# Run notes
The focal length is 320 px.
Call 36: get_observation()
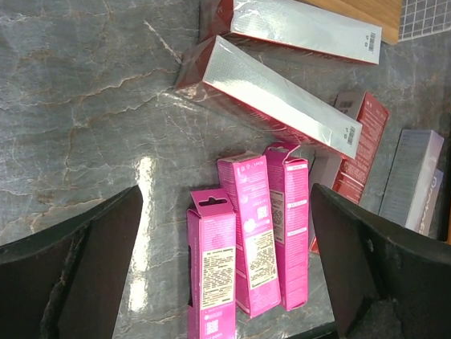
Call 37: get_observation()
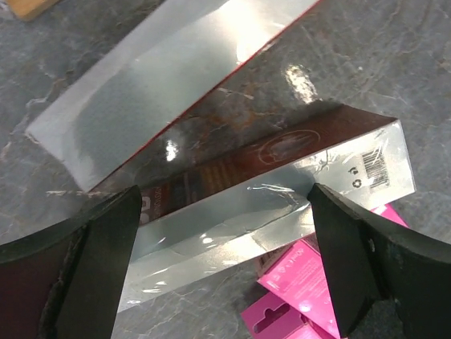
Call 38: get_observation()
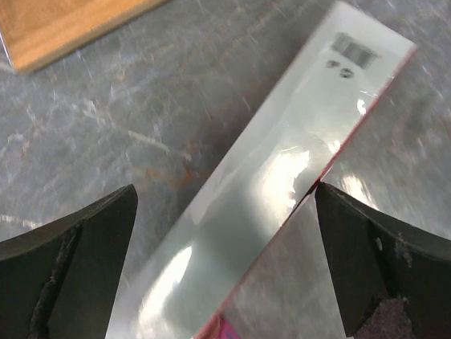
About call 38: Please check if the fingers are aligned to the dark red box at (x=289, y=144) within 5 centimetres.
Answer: Yes
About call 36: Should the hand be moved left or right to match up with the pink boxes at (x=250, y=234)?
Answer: Right
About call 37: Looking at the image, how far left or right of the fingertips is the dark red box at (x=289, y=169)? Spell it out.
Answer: Right by three centimetres
